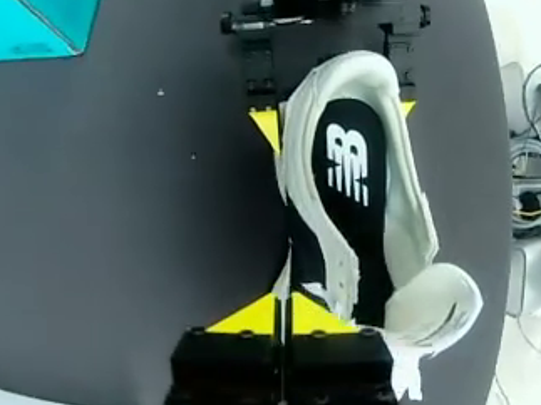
In this photo, of the point at column 382, row 2 and the point at column 64, row 114, the more distant one is the point at column 64, row 114.
In this photo, of the dark insole at column 345, row 176 and the point at column 471, row 189, the more distant one is the point at column 471, row 189.
In this photo, of the point at column 72, row 278 and the point at column 478, row 390, the more distant one is the point at column 478, row 390.
The scene depth at the shoe at column 372, row 211 is ten inches.
